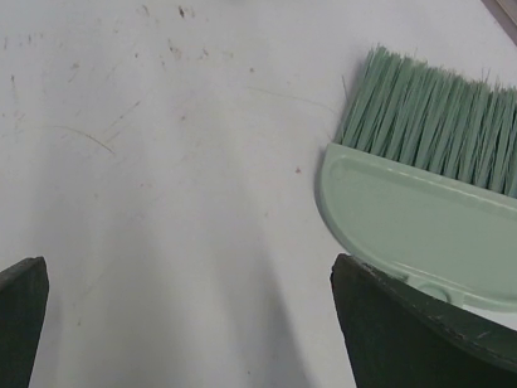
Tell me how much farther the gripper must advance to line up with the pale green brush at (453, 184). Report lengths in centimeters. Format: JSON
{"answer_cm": 7.0}

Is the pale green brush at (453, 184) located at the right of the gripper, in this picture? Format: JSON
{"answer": true}

